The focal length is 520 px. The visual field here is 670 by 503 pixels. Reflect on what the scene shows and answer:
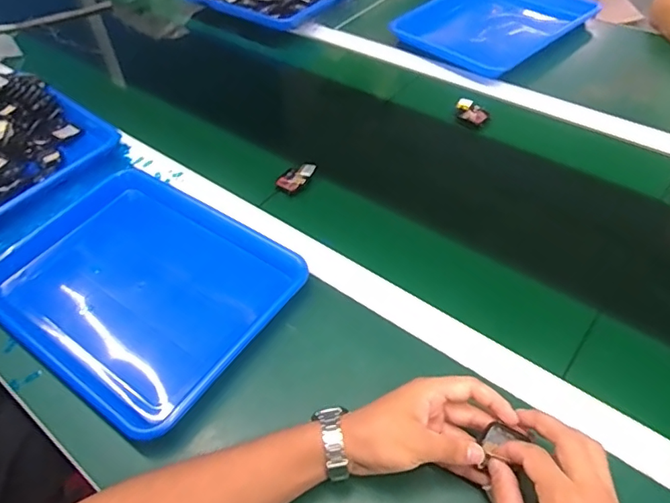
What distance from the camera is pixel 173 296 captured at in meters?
0.585

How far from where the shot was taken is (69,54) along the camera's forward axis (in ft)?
3.319

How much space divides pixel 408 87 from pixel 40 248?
3.148ft

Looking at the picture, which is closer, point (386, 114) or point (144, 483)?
point (144, 483)

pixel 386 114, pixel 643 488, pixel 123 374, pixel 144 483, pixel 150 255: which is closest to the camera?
pixel 144 483

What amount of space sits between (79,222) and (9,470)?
0.307 m

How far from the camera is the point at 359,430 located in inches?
15.96

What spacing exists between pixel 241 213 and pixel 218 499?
41.6 cm

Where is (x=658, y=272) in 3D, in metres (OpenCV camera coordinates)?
(0.662, 0.042, 1.067)

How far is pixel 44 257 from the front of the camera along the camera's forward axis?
0.625 metres

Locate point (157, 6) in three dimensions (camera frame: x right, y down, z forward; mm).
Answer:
(-428, -589, 1233)

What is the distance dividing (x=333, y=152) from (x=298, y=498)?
63.85 inches

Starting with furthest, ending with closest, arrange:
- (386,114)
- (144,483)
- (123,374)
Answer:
(386,114), (123,374), (144,483)

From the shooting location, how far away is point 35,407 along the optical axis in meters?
0.524

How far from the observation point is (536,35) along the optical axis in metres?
0.882

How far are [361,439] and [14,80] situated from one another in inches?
30.25

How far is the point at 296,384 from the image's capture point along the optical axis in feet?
1.670

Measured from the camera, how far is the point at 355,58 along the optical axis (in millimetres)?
1196

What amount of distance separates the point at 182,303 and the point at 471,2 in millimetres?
829

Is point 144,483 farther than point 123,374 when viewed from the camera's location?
No

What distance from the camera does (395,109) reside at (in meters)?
1.722

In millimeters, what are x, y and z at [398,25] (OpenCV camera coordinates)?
(109, -388, 890)
